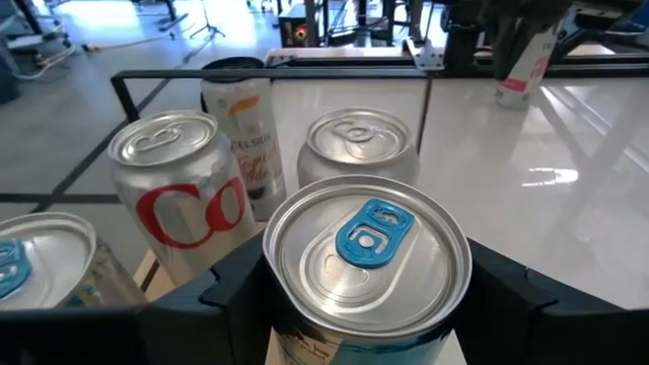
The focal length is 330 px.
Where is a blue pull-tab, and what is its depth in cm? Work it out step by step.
Pixel: (367, 258)
Opposite edges: (350, 219), (397, 249)
Span in the image = √((397 - 350)² + (249 - 219)²) = 56 px
Physical span ≈ 1.5 cm
Depth = focal length × physical span / span in the image = 330 × 1.5 / 56 = 8.8 cm
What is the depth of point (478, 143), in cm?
48.7
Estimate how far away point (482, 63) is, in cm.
63.3
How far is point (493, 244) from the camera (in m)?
0.33
